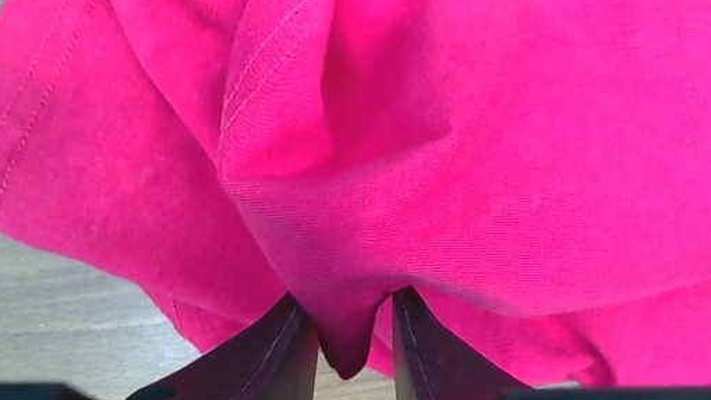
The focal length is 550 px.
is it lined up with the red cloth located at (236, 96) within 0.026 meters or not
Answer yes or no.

no

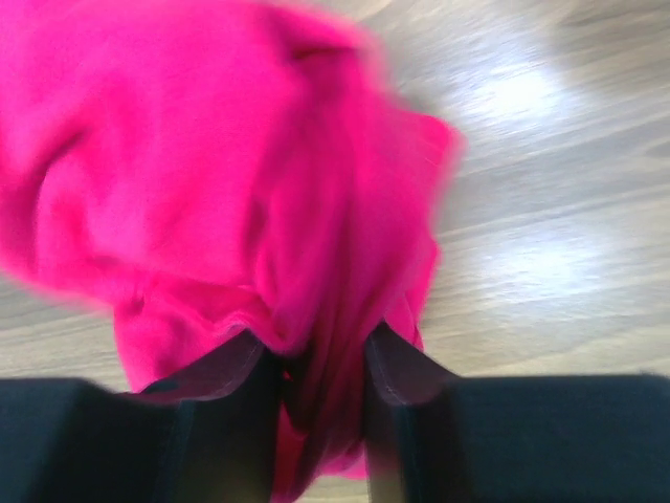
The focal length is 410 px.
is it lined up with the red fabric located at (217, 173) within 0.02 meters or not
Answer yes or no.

no

